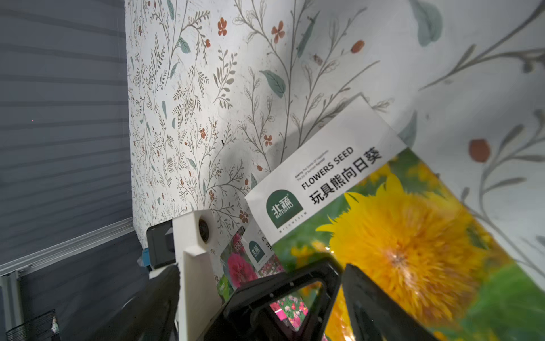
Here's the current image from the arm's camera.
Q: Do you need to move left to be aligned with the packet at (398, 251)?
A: no
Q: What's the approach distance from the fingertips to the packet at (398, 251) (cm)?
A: I'd say 2.4 centimetres.
